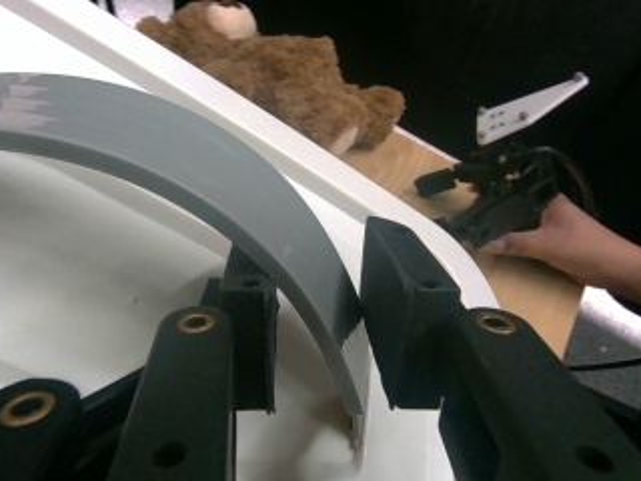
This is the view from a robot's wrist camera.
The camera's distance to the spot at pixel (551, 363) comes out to 6.5 cm.
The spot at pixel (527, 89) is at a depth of 109.3 cm.
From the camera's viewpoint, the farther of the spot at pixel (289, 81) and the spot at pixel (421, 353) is the spot at pixel (289, 81).
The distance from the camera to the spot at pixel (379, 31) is 120.8 cm.
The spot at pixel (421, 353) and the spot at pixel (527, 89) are 118.4 cm apart.
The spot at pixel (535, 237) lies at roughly 40.8 cm from the camera.
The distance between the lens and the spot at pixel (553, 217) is 41.1 cm.
